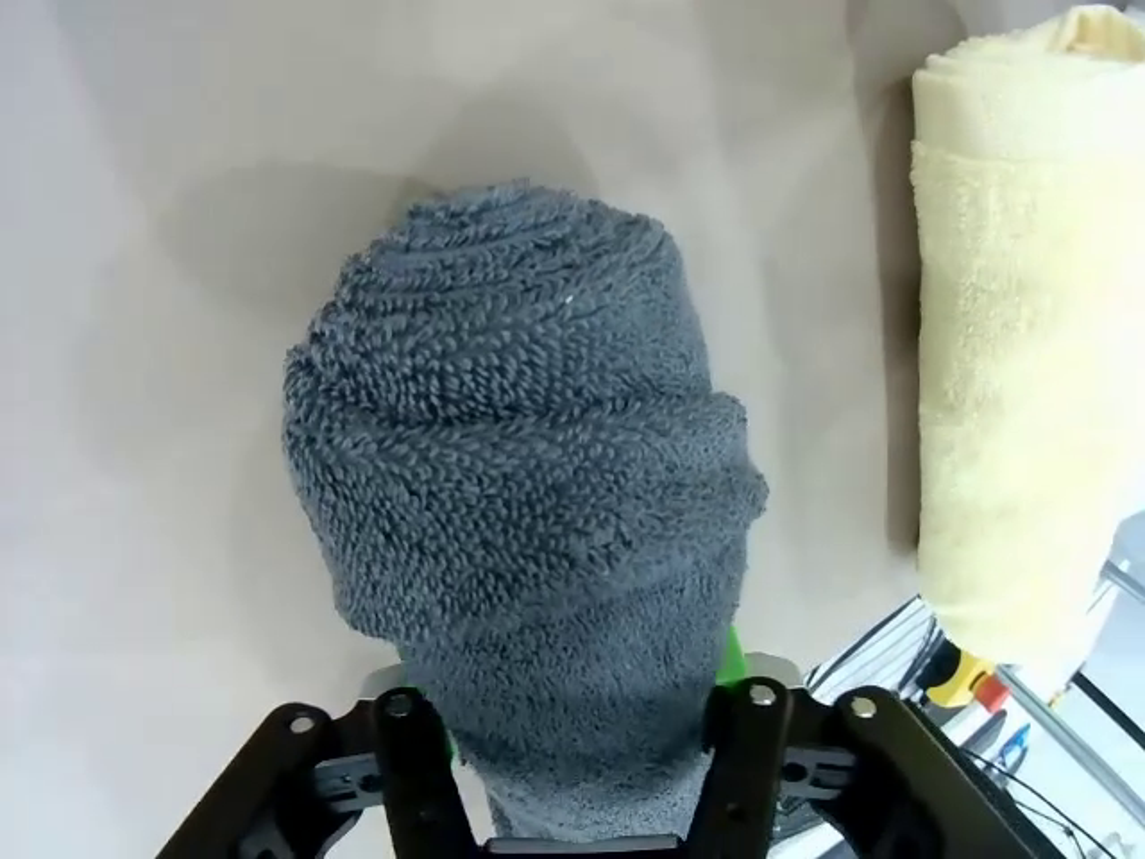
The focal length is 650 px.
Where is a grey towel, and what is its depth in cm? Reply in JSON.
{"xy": [517, 466], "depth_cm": 8.2}
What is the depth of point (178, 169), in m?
0.10
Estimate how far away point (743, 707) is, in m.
0.10
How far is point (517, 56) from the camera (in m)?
0.12
